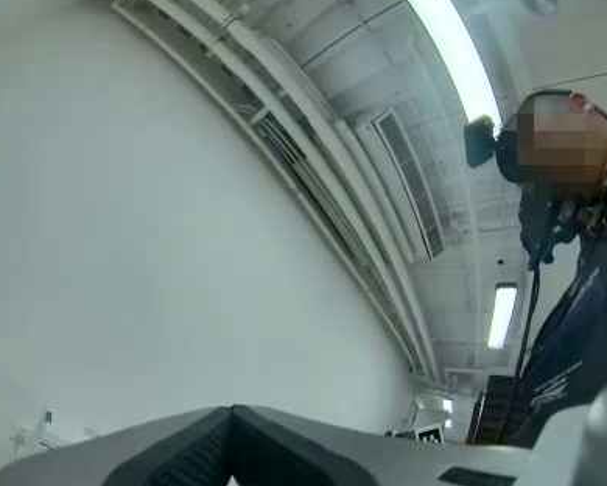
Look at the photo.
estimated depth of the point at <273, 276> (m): 1.34
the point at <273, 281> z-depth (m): 1.33
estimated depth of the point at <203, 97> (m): 1.15
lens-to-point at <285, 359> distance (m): 1.32
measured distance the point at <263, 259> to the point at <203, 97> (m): 0.97
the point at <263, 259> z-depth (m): 1.29
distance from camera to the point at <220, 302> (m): 1.00
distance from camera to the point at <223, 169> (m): 1.17
